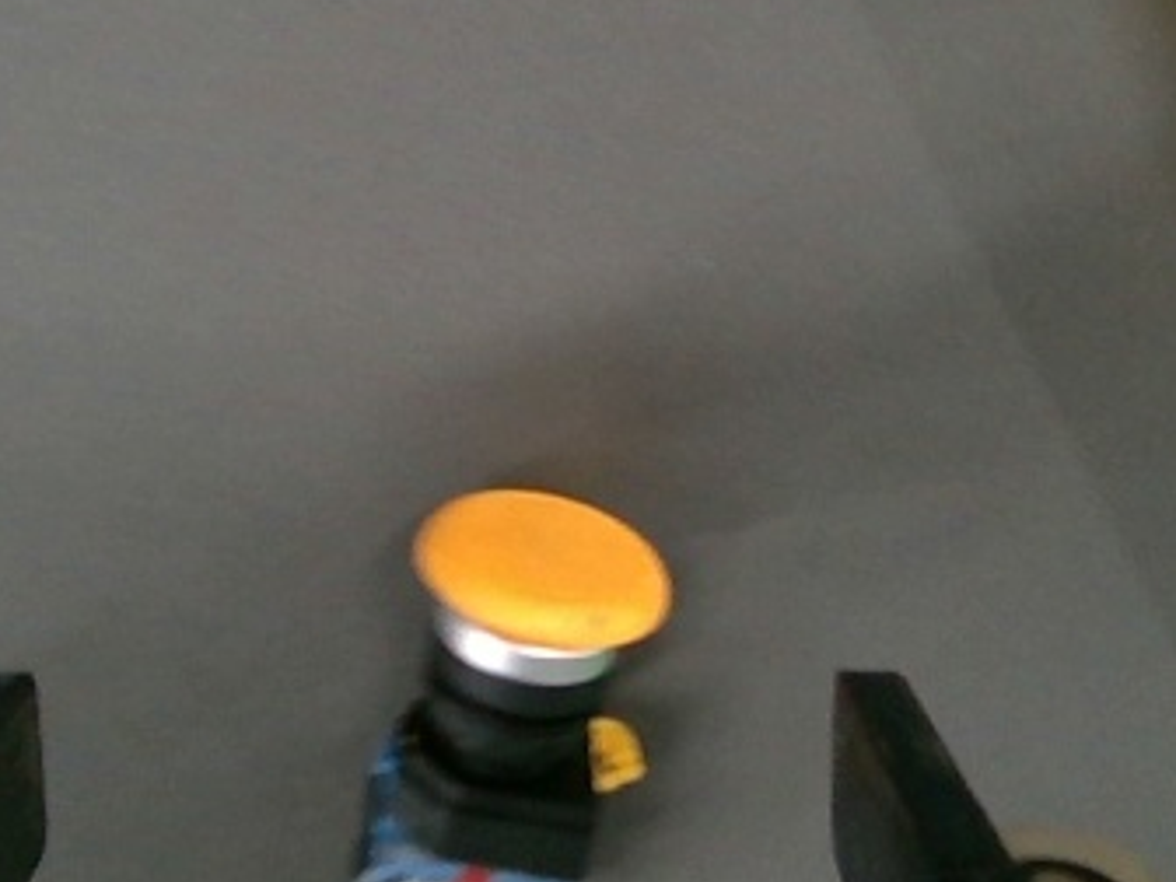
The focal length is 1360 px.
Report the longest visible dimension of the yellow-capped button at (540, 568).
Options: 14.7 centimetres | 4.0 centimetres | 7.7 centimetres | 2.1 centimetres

4.0 centimetres

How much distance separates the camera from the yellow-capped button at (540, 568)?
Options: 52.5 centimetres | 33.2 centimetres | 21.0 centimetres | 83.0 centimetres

21.0 centimetres

